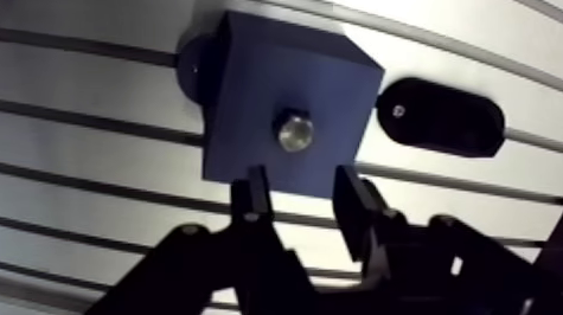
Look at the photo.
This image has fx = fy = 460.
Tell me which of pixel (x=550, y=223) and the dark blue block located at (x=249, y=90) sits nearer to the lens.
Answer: the dark blue block located at (x=249, y=90)
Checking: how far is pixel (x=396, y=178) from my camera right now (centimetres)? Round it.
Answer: 33cm
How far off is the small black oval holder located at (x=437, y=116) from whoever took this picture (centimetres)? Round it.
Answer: 29cm
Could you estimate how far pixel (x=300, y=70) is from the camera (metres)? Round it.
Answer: 0.20m
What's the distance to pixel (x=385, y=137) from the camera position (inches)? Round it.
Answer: 12in
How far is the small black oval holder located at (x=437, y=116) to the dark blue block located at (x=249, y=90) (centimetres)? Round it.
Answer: 14cm
